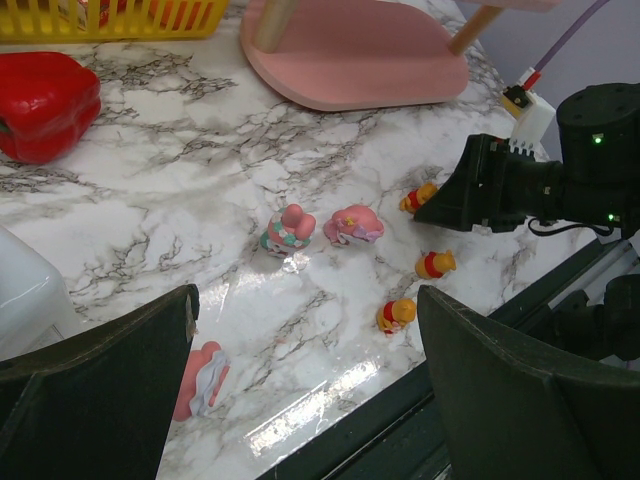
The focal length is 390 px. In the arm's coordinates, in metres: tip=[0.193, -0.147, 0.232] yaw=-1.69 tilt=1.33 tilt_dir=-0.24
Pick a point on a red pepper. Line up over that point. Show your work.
Red pepper: pixel (50, 95)
Where the gripper would land: (214, 356)
Error right in the picture ≈ -0.146 m
Error up in the picture ≈ 0.177 m
Picture right, in the arm's axes = (cos(yaw), sin(yaw)) = (cos(-1.69), sin(-1.69)) = (-0.119, -0.993)
Picture up, in the arm's axes = (-sin(yaw), cos(yaw)) = (0.993, -0.119)
Move = error right × picture right + error up × picture up = -0.146 × (-0.119, -0.993) + 0.177 × (0.993, -0.119) = (0.193, 0.124) m
Goal = tip + move = (0.193, -0.147) + (0.193, 0.124) = (0.386, -0.023) m
Length of the move = √(0.193² + 0.124²) = 0.229 m
Already lined up (within 0.02 m)? 0.229 ≥ 0.02, so no
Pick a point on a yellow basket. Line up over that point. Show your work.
Yellow basket: pixel (27, 20)
Where the gripper would land: (214, 356)
Error right in the picture ≈ -0.189 m
Error up in the picture ≈ 0.271 m
Picture right, in the arm's axes = (cos(yaw), sin(yaw)) = (cos(-1.69), sin(-1.69)) = (-0.119, -0.993)
Picture up, in the arm's axes = (-sin(yaw), cos(yaw)) = (0.993, -0.119)
Move = error right × picture right + error up × picture up = -0.189 × (-0.119, -0.993) + 0.271 × (0.993, -0.119) = (0.292, 0.155) m
Goal = tip + move = (0.193, -0.147) + (0.292, 0.155) = (0.485, 0.008) m
Length of the move = √(0.292² + 0.155²) = 0.331 m
Already lined up (within 0.02 m)? 0.331 ≥ 0.02, so no
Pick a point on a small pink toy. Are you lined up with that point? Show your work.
Small pink toy: pixel (354, 224)
Where the gripper would land: (214, 356)
Error right in the picture ≈ 0.124 m
Error up in the picture ≈ 0.137 m
Picture right, in the arm's axes = (cos(yaw), sin(yaw)) = (cos(-1.69), sin(-1.69)) = (-0.119, -0.993)
Picture up, in the arm's axes = (-sin(yaw), cos(yaw)) = (0.993, -0.119)
Move = error right × picture right + error up × picture up = 0.124 × (-0.119, -0.993) + 0.137 × (0.993, -0.119) = (0.121, -0.139) m
Goal = tip + move = (0.193, -0.147) + (0.121, -0.139) = (0.314, -0.286) m
Length of the move = √(0.121² + (-0.139)²) = 0.184 m
Lined up (within 0.02 m)? 0.184 ≥ 0.02, so no
